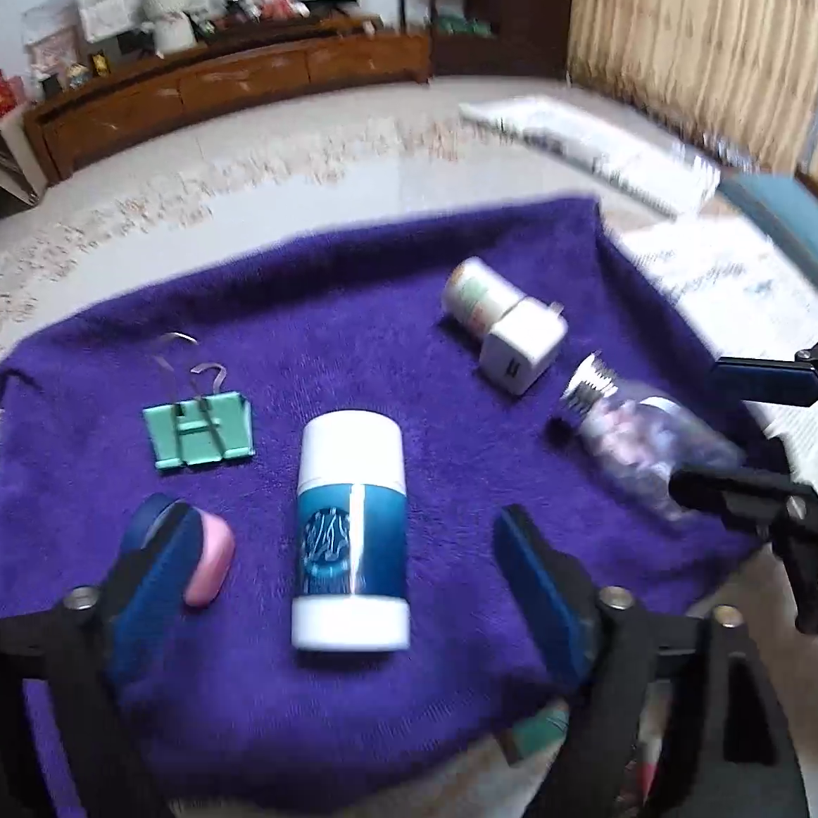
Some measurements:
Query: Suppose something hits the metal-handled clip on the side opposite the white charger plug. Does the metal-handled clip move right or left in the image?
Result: Right
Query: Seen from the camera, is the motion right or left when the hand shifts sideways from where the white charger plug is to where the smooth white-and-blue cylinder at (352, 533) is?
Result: Left
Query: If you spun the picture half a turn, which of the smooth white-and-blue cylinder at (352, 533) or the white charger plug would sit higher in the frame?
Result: The smooth white-and-blue cylinder
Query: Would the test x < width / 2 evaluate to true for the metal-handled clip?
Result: Yes
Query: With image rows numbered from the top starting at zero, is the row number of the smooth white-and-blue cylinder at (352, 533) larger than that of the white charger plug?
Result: Yes
